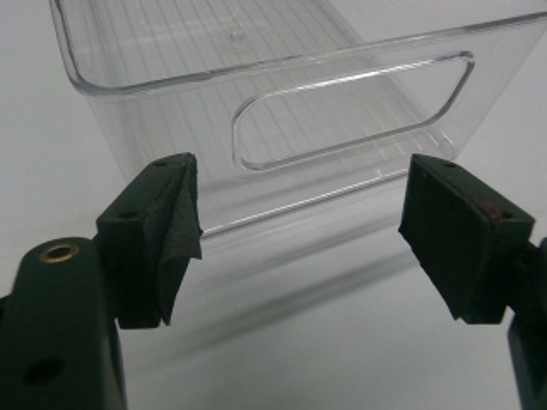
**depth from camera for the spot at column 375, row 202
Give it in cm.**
about 17.2cm

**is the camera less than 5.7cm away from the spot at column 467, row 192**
no

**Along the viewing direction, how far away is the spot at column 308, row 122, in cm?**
about 19.6cm

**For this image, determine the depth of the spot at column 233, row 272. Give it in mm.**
about 149mm

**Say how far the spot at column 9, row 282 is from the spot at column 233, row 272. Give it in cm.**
about 8.3cm

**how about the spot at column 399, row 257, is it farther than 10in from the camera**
no

